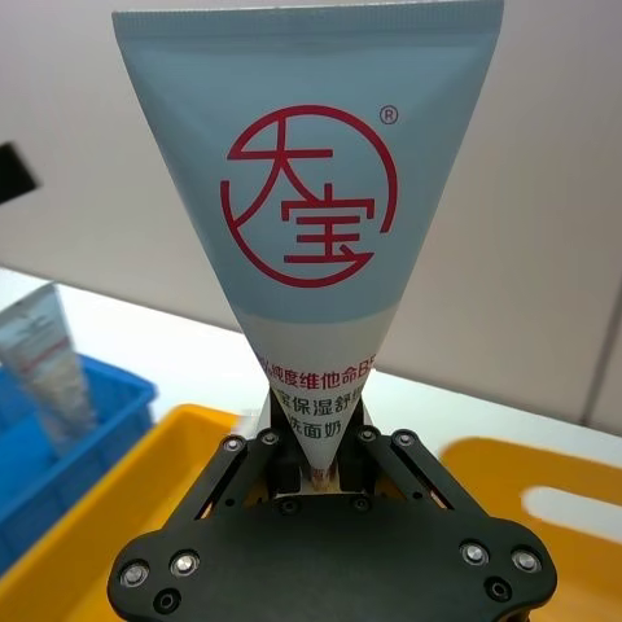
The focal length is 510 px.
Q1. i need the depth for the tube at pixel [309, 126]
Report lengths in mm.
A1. 95

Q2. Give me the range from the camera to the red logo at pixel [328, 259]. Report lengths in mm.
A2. 108

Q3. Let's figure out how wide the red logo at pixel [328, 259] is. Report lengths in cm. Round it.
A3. 4

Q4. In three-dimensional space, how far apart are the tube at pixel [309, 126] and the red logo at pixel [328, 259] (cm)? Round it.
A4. 3

